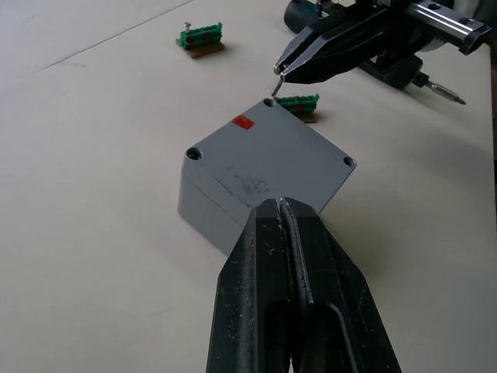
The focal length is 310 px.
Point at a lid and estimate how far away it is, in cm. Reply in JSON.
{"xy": [269, 151], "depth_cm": 16.8}
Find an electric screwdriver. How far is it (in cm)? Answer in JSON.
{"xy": [422, 81], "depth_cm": 35.0}
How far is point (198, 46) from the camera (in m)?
0.30
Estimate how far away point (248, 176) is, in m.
0.15
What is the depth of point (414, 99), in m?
0.36
